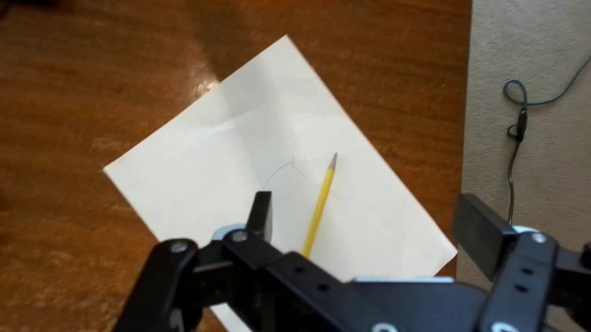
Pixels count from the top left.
the spot at (x=569, y=209) further from lens than the spot at (x=146, y=187)
Format: JSON
Answer: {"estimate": true}
In terms of depth, which comes first from the camera: the spot at (x=566, y=163) or the yellow pencil near (x=318, y=210)? Format: JSON
Answer: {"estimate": "yellow pencil near (x=318, y=210)"}
Depth ordering question: the spot at (x=307, y=158) in front of the spot at (x=469, y=274) relative to the camera? Format: JSON
Answer: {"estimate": true}
How far is the spot at (x=569, y=209) away from the yellow pencil near (x=318, y=210), in inches? Format: JSON
Answer: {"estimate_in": 52.2}
So how far is the spot at (x=566, y=163) from the spot at (x=43, y=206), in inches? Format: JSON
Answer: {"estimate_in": 61.2}
What's the spatial distance between the spot at (x=469, y=274) and the spot at (x=146, y=187), in inches? Format: JSON
Answer: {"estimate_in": 45.4}
Between the spot at (x=307, y=158) and the spot at (x=139, y=229), how far is it, in inches? Format: JSON
Answer: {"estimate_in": 6.8}
